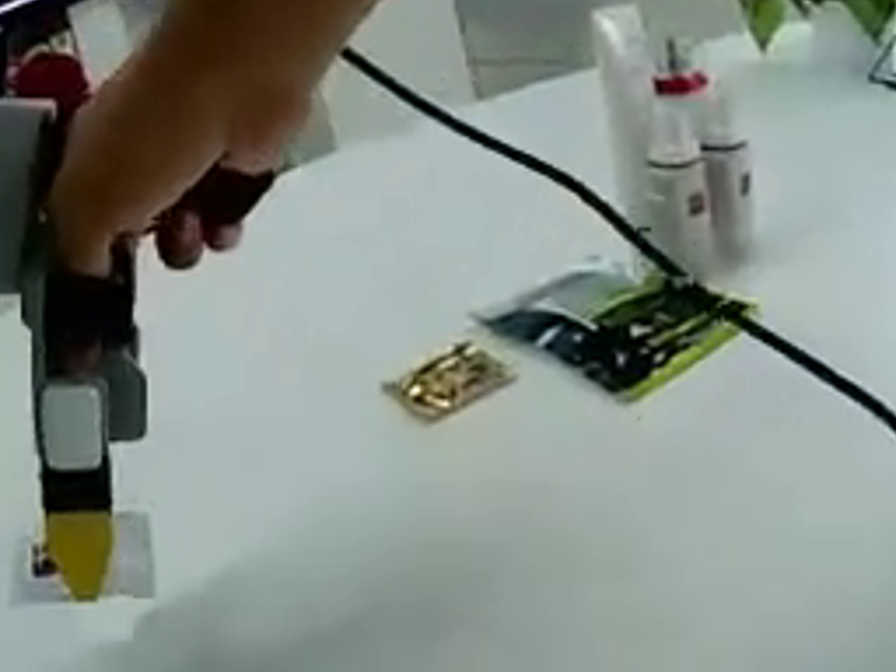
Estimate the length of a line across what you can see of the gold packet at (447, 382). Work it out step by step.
Physical size ≈ 6.3 cm
Opposite edges: (402, 405), (496, 358)
Size in pixels = sqrt((496 - 402)^2 + (405 - 358)^2) = 105 px
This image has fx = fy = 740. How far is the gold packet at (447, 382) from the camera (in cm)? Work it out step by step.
Depth = focal length * physical size / size in pixels = 740 * 6.3 / 105 = 44.4 cm
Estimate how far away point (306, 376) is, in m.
0.480
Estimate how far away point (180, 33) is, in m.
0.176
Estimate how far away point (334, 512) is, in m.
0.351
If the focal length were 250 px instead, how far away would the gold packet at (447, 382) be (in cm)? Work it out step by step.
Depth = focal length * physical size / size in pixels = 250 * 6.3 / 105 = 15.0 cm
